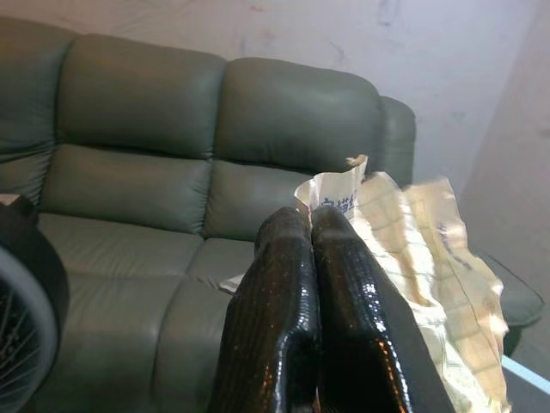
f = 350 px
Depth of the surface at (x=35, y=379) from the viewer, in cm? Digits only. 35.5
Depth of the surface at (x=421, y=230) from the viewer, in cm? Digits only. 15.1
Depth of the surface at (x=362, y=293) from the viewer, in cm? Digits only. 6.1
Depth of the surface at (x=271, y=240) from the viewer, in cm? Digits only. 7.3
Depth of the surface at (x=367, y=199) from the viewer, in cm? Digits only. 15.1
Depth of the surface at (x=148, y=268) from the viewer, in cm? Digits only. 85.5
